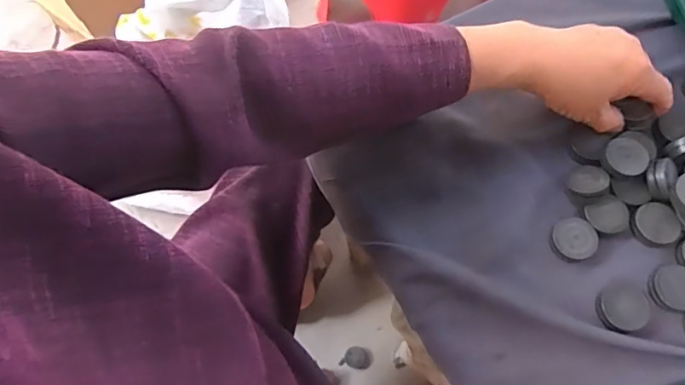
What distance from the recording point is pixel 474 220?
39.3 cm

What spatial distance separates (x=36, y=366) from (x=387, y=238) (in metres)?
0.248

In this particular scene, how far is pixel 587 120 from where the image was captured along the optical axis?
0.376 metres

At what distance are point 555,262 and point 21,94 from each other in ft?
1.157

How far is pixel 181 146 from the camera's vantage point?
0.305m

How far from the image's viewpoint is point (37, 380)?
0.640 ft

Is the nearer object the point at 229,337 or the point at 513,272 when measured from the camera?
the point at 229,337

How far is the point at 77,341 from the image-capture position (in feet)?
0.741

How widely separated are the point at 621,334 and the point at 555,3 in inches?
12.58

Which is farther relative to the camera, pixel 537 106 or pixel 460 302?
pixel 537 106

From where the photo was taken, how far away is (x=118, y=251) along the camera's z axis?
0.805 ft

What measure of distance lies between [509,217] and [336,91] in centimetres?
17.1

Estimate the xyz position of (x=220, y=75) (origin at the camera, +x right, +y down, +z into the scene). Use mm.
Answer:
(-74, -72, 309)

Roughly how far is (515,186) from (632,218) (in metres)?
0.092

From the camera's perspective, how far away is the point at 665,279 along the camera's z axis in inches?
14.55

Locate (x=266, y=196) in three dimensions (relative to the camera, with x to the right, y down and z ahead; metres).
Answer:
(-0.074, 0.003, 0.505)

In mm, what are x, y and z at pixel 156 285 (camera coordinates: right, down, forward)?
(-91, 45, 257)

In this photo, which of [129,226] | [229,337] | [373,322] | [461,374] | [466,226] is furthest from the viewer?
[373,322]

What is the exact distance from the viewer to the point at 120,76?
271mm

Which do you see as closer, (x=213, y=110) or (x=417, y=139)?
(x=213, y=110)

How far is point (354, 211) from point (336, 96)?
0.107 m

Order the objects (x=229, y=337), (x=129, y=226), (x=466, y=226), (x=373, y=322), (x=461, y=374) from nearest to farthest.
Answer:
(x=129, y=226)
(x=229, y=337)
(x=461, y=374)
(x=466, y=226)
(x=373, y=322)

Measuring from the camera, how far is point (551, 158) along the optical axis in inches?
15.95
